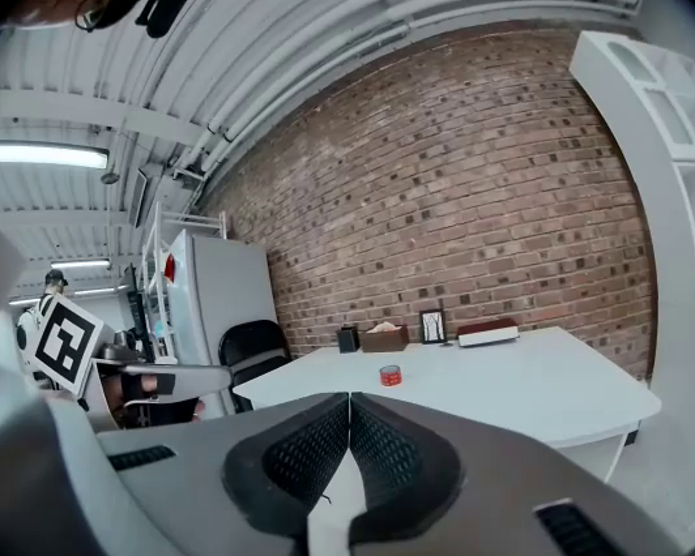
Query: depth from camera for point (276, 184)
Result: 55.2 inches
Query: From the camera, how far is point (235, 279)?
Result: 43.2 inches
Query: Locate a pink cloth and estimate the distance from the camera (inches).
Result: Can't see any pink cloth
Query: Find a tape roll. Give the pixel, then the depth in inches.
Result: (388, 375), 20.4 inches
